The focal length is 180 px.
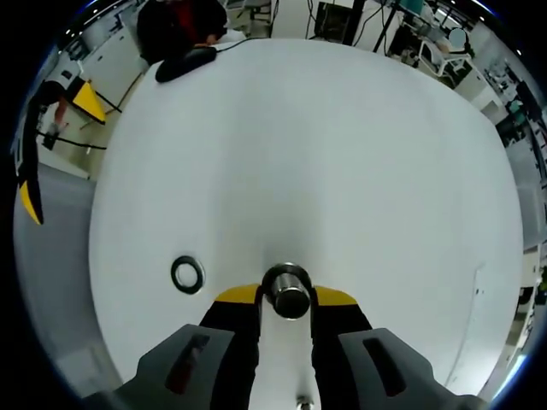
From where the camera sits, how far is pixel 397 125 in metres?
0.180

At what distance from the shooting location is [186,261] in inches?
5.48

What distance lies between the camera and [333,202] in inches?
6.06

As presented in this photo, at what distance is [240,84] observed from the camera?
0.188m

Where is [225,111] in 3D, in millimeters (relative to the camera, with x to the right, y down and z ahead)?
(-61, -110, 176)

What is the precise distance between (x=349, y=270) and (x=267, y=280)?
69 mm

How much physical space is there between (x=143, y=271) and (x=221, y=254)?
91 mm

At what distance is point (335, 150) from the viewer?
0.166 meters

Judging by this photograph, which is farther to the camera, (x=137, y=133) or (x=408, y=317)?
(x=137, y=133)

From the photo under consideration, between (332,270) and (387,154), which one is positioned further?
(387,154)

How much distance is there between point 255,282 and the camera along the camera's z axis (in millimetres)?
138

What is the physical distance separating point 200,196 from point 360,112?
0.657ft

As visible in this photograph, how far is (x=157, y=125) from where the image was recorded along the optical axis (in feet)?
0.568

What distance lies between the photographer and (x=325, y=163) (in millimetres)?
163

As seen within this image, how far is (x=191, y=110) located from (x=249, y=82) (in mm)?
81

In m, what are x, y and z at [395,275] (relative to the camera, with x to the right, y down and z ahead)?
(0.110, 0.063, 0.139)
